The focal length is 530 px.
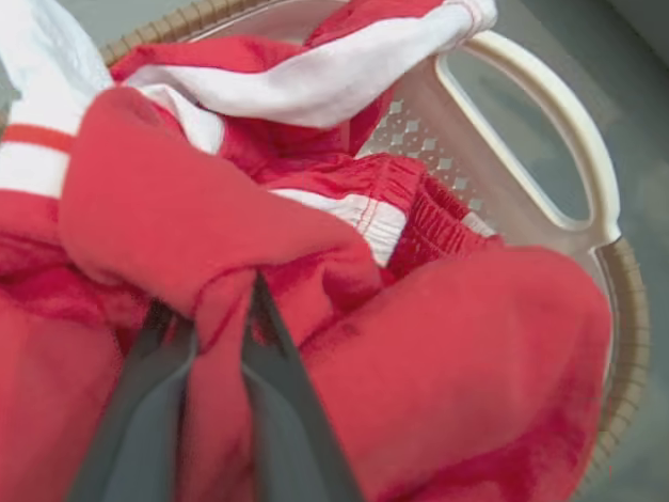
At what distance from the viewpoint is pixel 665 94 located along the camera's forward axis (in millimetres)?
484

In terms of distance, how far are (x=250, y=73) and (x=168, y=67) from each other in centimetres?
3.1

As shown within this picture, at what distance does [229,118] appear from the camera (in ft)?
0.655

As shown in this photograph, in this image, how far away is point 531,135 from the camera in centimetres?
43.5

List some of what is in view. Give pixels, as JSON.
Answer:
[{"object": "clothing", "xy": [178, 204]}]

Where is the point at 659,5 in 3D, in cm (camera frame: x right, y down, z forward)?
(22.2, -17.0, 41.5)

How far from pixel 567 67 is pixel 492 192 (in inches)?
9.25

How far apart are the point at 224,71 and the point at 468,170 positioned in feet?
0.473

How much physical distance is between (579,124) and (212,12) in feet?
0.502

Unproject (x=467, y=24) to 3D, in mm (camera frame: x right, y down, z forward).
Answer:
(46, -81, 201)

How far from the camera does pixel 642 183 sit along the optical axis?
0.458 meters

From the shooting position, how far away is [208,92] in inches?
7.38

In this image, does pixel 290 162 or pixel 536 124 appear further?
pixel 536 124

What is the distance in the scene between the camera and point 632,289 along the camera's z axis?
24.9 centimetres

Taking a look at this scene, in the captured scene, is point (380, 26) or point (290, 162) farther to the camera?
point (290, 162)

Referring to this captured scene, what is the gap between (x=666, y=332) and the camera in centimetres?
43.8

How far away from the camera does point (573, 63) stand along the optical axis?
463mm

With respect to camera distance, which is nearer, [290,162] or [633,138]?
[290,162]
